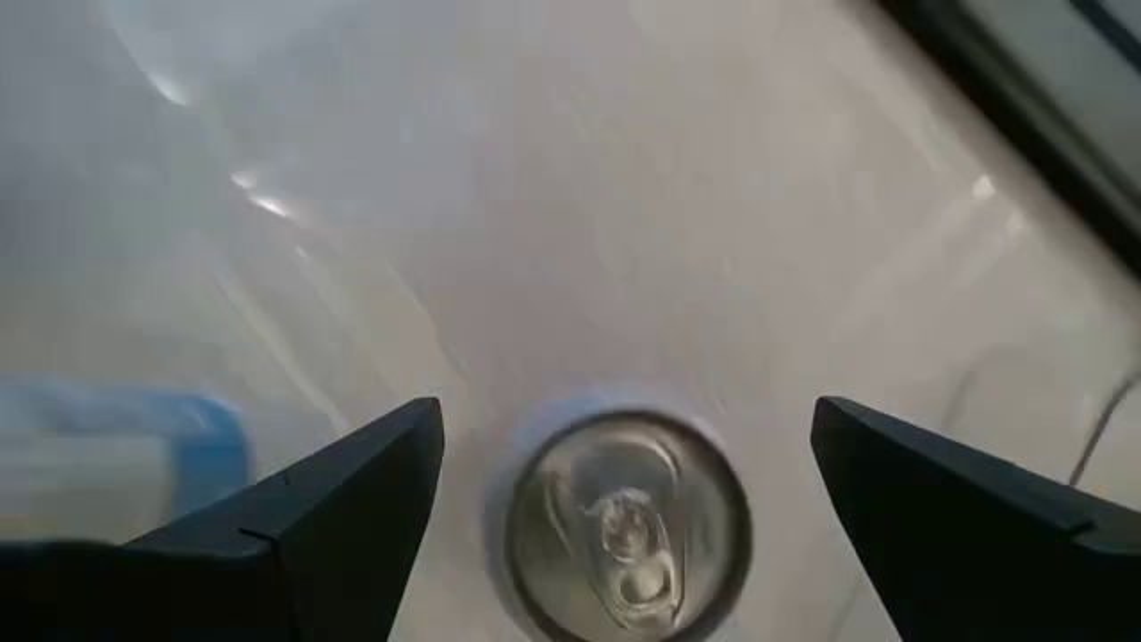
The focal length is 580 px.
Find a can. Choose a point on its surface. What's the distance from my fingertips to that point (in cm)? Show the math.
Where the fingertips would meet: pixel (634, 421), depth ≈ 10.9 cm
Can: pixel (624, 528), depth ≈ 24.8 cm
Forward = object depth - fingertip depth = 24.8 - 10.9 = 13.9 cm
Right of the fingertips ≈ 0.9 cm
Down from the fingertips ≈ 7.0 cm
Total distance = sqrt(forward^2 + right^2 + down^2) = sqrt(13.9^2 + 0.9^2 + 7.0^2) = 15.6 cm
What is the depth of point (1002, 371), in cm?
27.5
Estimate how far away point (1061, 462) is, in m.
0.268
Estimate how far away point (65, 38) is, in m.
0.274
